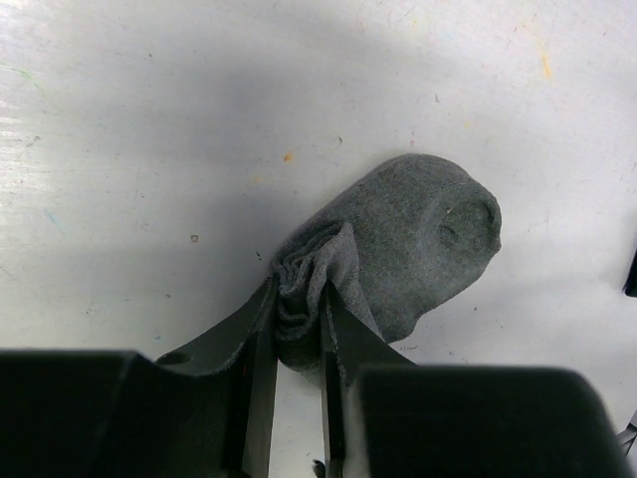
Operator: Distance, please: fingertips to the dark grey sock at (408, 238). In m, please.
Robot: ~0.05 metres
